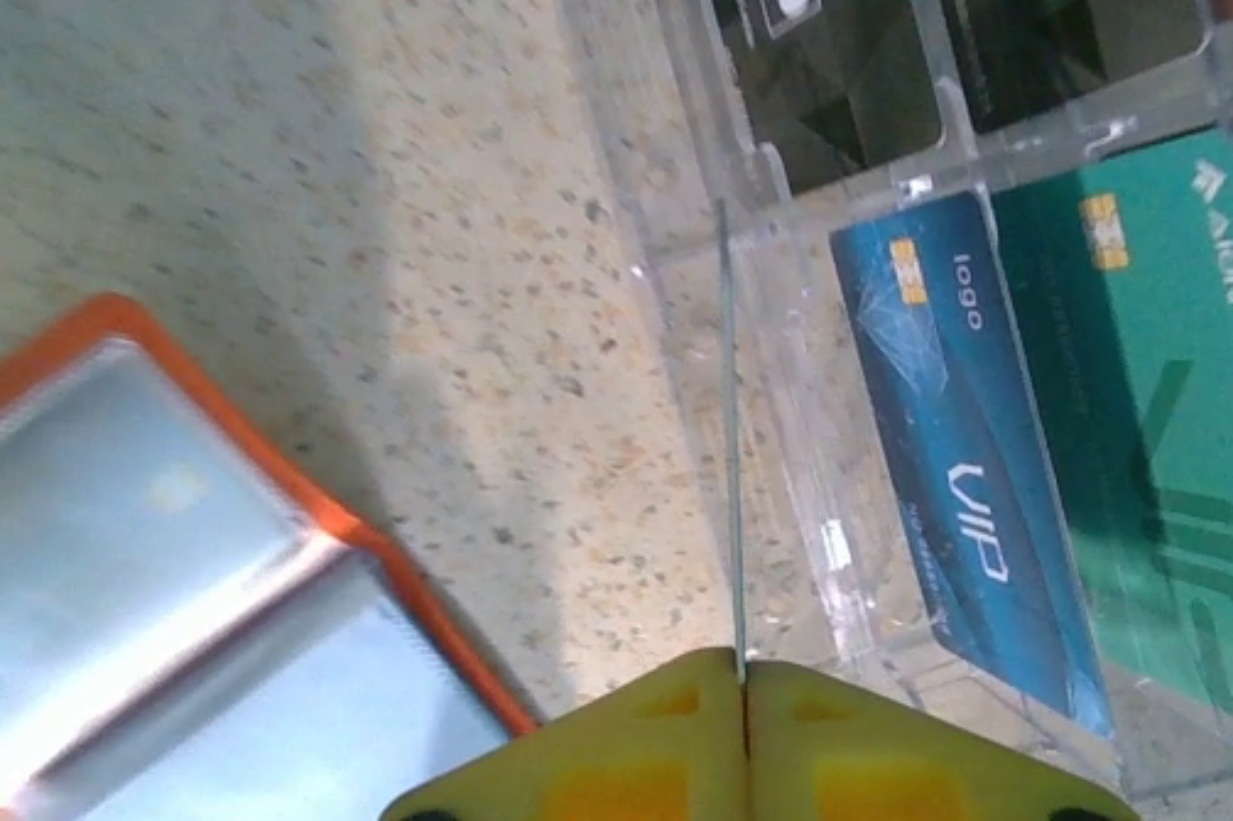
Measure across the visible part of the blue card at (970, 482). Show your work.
Actual size ≈ 8.5 cm
Edge pixels: (905, 208), (1020, 690)
Size in the image = √((1020 − 905)² + (690 − 208)²) = 496 px
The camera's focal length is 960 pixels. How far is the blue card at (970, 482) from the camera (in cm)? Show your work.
Depth = focal length × actual size ÷ size in the image = 960 × 8.5 ÷ 496 = 16.5 cm
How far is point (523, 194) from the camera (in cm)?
20.8
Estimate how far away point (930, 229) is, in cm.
15.2
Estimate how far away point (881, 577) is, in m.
0.218
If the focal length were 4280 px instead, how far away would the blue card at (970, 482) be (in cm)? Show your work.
Depth = focal length × actual size ÷ size in the image = 4280 × 8.5 ÷ 496 = 73.3 cm
